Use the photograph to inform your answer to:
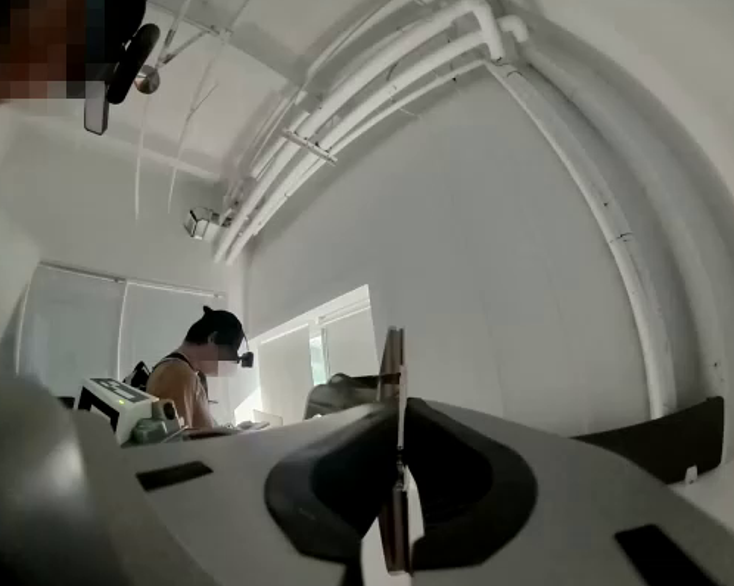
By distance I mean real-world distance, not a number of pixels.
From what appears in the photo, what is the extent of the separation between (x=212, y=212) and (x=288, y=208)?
104.1 cm

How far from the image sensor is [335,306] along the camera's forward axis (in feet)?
4.960

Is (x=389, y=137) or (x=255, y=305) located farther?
(x=255, y=305)

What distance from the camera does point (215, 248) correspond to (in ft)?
8.122

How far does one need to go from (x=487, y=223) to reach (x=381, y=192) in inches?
27.41

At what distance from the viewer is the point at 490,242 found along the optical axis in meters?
0.785

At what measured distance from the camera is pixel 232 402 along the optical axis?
7.170 feet

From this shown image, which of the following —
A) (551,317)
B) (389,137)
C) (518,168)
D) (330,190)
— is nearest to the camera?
(551,317)

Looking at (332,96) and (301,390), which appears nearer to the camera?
(332,96)

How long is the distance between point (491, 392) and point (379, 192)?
3.949 feet

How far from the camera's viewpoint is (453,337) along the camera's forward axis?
0.841 metres

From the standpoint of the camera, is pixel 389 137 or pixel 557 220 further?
pixel 389 137

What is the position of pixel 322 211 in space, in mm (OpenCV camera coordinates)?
(-360, -633, 1690)

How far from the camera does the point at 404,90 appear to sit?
1083 mm

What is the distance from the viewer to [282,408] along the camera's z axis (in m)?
1.941

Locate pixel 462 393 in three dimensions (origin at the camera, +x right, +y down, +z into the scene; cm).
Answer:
(36.2, 40.1, 77.7)

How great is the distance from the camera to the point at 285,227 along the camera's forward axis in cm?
212.3

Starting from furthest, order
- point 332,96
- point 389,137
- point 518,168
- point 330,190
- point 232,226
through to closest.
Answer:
point 232,226 > point 330,190 > point 389,137 > point 332,96 > point 518,168

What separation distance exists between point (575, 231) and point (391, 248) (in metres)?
0.831

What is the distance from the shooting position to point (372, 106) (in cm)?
112.9

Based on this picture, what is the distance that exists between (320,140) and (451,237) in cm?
114.3

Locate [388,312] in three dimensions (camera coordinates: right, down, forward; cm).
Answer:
(10.3, 9.8, 108.6)

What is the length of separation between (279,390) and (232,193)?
1.987 metres
